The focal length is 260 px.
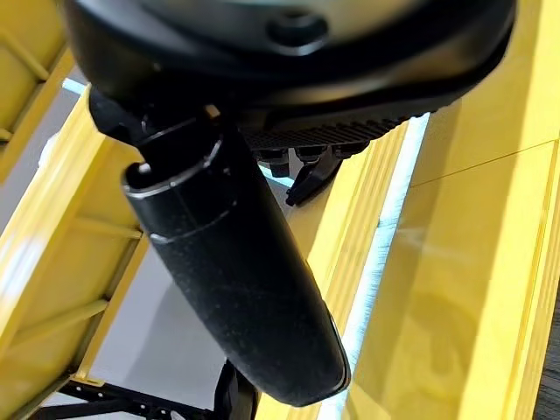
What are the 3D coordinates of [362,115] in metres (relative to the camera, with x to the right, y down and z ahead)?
(0.022, -0.026, 0.067)

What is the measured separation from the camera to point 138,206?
0.061 metres

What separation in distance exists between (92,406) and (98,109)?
2.505 ft

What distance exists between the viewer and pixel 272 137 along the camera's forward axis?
7.7cm

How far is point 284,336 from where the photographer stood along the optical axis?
3.28 inches

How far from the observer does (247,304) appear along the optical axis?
7.6 cm

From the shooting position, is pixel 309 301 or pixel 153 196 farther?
pixel 309 301

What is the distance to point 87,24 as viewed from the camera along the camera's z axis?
0.043 m

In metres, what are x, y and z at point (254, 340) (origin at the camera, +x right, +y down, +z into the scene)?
(-0.007, 0.038, 0.080)

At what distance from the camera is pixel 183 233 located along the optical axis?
0.065 meters

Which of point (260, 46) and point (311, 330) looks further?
point (311, 330)

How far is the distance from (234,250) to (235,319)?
0.021 meters

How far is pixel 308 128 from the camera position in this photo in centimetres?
7.2

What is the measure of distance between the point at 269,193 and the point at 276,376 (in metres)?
0.062

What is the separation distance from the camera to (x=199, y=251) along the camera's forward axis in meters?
0.069

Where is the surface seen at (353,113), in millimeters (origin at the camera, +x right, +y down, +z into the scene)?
(19, -26, 65)

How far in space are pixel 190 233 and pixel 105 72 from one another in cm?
3.7

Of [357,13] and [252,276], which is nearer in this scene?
[357,13]

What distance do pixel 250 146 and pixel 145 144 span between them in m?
0.032

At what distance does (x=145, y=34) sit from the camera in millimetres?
42
